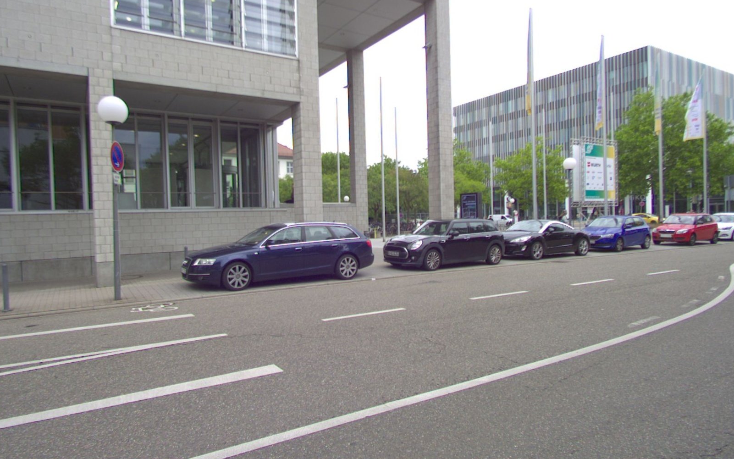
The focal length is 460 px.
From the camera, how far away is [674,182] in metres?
40.3

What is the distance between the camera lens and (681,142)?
38.3 meters

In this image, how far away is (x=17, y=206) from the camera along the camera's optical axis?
1177cm

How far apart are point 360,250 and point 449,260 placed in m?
3.26

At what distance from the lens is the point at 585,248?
17.3 meters

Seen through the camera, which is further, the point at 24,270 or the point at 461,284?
the point at 24,270

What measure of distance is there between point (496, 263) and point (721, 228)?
52.0ft

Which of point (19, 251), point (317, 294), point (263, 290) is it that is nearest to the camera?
point (317, 294)

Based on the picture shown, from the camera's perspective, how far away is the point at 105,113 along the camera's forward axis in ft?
28.3

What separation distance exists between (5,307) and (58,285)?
244cm

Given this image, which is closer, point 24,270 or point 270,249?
point 270,249

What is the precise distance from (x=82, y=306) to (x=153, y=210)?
18.4 ft

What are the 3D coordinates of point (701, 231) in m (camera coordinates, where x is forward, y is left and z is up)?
(22.01, -15.39, -0.10)

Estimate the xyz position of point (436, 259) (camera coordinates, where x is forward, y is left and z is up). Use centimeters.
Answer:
(1312, -197, -83)

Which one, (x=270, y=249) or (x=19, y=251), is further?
(x=19, y=251)

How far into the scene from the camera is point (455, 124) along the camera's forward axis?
650 inches

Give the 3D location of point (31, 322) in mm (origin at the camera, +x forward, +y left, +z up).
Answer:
(6927, 5271, -1425)

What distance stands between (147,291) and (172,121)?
6494mm

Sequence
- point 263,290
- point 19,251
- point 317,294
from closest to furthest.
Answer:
point 317,294
point 263,290
point 19,251

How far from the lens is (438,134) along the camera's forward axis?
16316 mm

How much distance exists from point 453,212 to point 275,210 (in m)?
6.23

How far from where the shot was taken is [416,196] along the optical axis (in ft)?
139

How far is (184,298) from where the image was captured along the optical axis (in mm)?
9081
